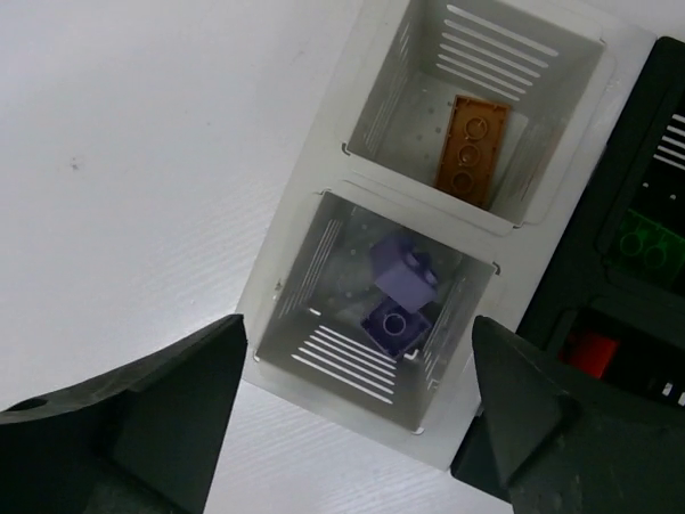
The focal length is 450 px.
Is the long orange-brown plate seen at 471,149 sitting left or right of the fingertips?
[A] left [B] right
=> [B] right
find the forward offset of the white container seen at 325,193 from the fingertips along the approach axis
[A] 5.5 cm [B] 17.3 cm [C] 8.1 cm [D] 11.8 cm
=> [A] 5.5 cm
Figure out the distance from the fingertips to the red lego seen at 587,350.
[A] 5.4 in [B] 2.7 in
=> [A] 5.4 in
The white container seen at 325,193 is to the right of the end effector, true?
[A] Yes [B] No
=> [B] No
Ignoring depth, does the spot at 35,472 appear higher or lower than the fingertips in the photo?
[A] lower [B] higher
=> [A] lower
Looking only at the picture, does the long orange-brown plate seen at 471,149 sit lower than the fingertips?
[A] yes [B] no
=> [B] no
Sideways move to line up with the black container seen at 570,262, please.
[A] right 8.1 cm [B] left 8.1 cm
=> [A] right 8.1 cm
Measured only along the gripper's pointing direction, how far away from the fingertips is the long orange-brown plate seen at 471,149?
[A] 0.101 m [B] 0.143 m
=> [B] 0.143 m
